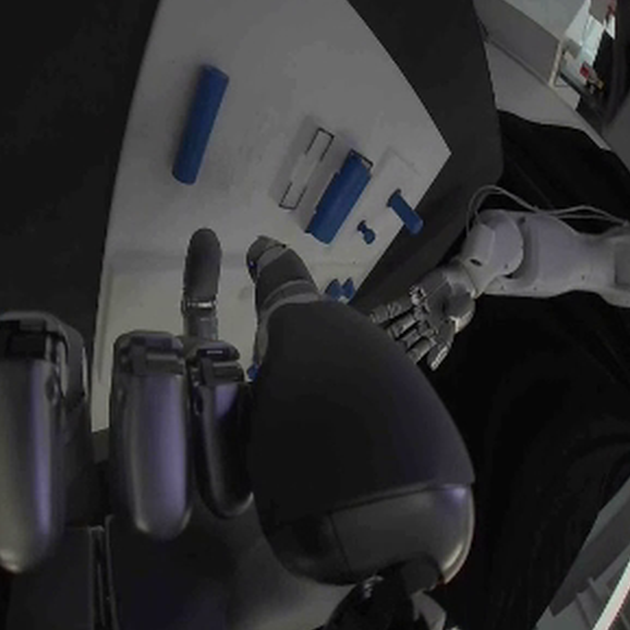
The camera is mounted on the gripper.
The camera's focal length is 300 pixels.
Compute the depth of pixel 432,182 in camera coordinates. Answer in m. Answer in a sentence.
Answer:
From the viewpoint of this photo, pixel 432,182 is 0.382 metres away.
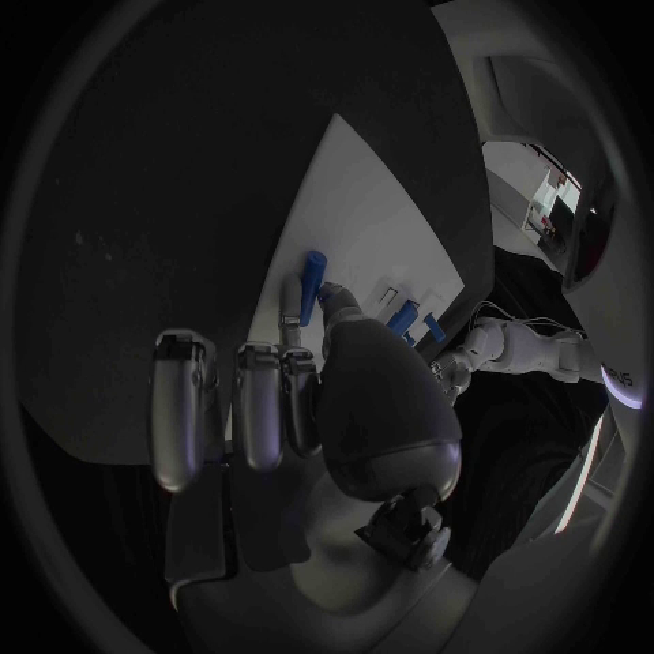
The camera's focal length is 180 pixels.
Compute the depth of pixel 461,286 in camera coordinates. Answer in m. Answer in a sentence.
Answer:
From the viewpoint of this photo, pixel 461,286 is 0.312 metres away.
